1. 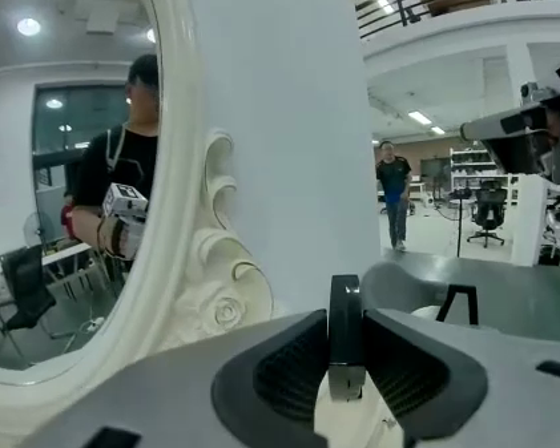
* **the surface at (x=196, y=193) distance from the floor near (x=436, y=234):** 147 inches.
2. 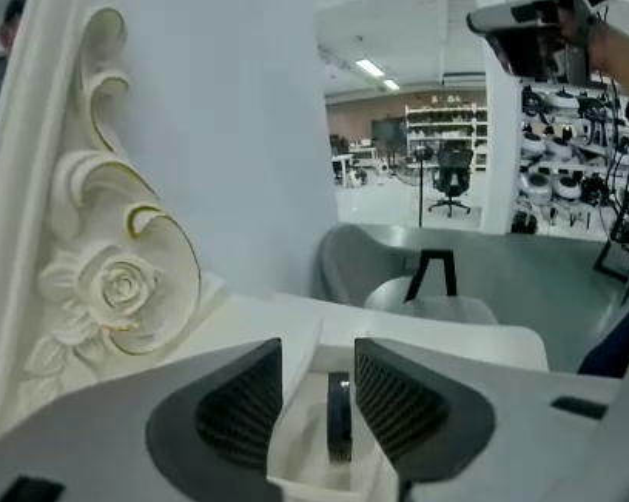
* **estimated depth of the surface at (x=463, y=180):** 128 inches.
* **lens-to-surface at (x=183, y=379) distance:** 3 inches.
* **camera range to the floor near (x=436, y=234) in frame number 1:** 108 inches.
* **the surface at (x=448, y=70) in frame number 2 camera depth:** 124 inches.
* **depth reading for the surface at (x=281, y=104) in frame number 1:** 14 inches.
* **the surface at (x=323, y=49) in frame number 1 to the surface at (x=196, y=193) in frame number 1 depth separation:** 7 inches.
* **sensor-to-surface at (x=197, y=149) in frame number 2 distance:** 10 inches.
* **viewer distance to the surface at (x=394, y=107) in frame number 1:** 136 inches.
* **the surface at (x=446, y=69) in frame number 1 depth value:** 67 inches.
